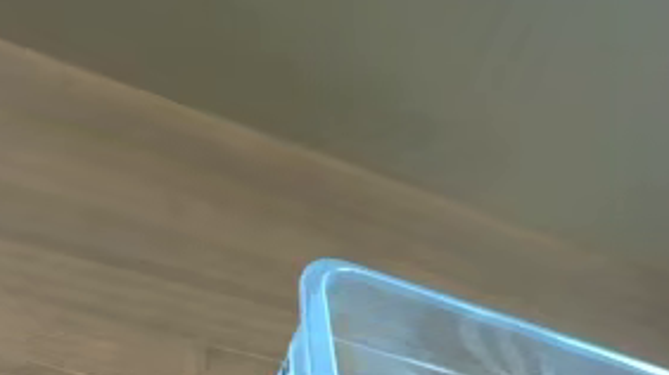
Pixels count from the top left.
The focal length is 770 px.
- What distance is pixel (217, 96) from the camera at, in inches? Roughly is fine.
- around 24in
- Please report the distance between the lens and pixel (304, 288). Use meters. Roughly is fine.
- around 0.29m
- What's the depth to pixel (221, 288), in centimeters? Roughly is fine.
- around 43cm
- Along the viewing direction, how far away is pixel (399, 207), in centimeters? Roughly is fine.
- around 63cm
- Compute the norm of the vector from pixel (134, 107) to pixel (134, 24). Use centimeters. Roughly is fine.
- around 6cm
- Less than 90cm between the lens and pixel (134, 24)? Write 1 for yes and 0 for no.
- 1
